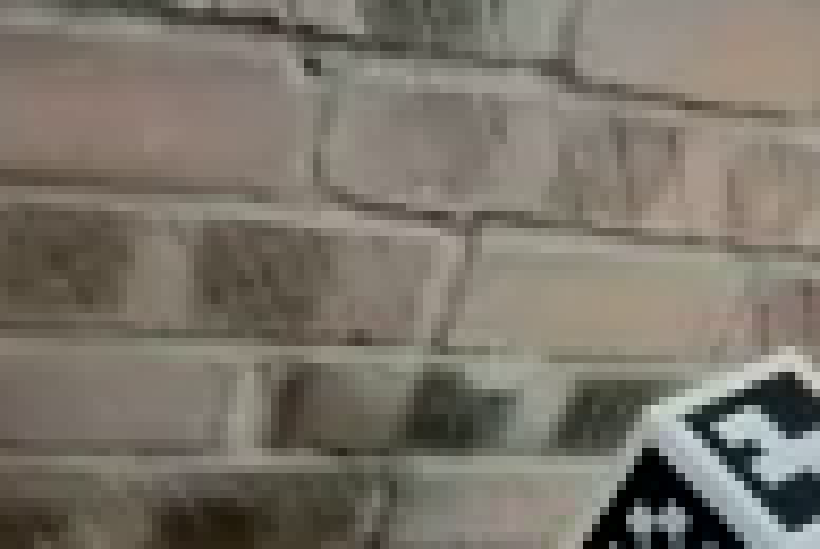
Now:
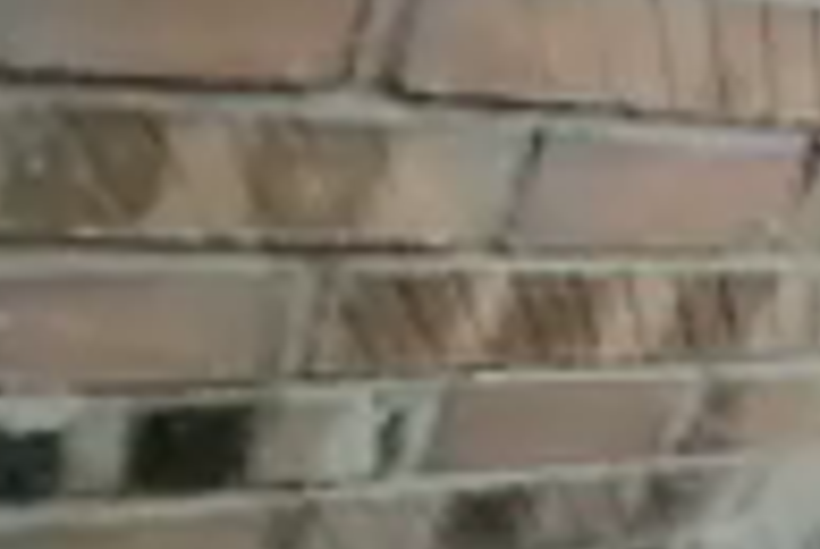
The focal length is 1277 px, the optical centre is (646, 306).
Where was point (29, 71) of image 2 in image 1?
[599, 84]
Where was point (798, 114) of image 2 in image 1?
out of view
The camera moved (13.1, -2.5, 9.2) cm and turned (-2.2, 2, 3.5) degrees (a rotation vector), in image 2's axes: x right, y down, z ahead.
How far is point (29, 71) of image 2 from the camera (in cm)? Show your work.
Match in image 1: (599, 84)
Lens distortion: too large to triangulate
Estimated depth ~ 32.0 cm
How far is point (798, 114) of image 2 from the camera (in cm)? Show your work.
Match in image 1: out of view, so can't triangulate
Estimated depth ~ 45.9 cm
